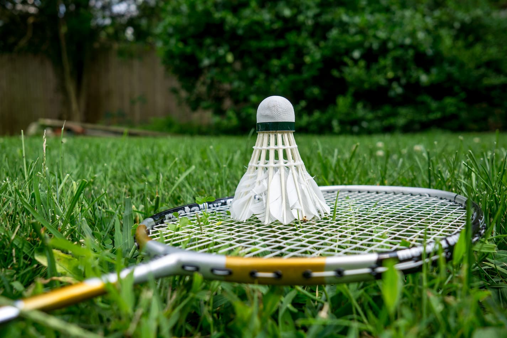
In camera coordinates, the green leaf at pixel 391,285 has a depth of 254 mm.
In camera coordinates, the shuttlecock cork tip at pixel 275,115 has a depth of 365 mm.
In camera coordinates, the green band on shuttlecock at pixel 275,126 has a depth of 366 mm.
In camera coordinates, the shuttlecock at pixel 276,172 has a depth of 377 mm.
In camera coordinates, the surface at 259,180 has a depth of 373 mm.
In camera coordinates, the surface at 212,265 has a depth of 270 mm.
